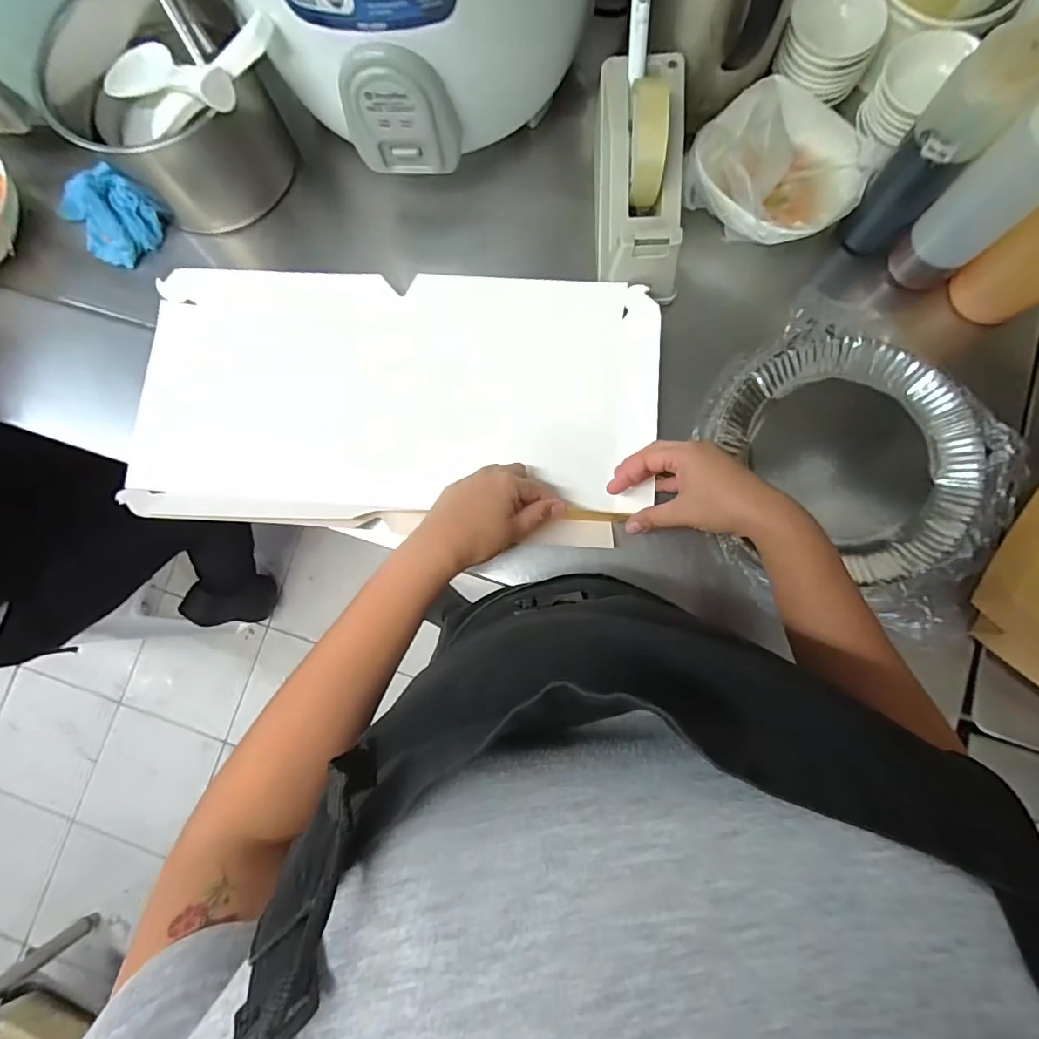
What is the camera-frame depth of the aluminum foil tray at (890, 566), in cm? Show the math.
Opposite edges: (725, 374), (972, 615)
Real size parallel to the image plane ≈ 31.8 cm
Size in pixels = √((972 - 725)² + (615 - 374)²) = 345 px
Focal length ≈ 510 px
Distance from the camera = focal length · real size / size in pixels = 510 · 31.8 / 345 = 47.0 cm
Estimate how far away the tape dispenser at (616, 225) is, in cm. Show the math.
Opposite edges: (656, 54), (656, 300)
Real size parallel to the image plane ≈ 23.4 cm
Size in pixels = 300 - 54 = 246 px
Distance from the camera = focal length · real size / size in pixels = 510 · 23.4 / 246 = 48.5 cm
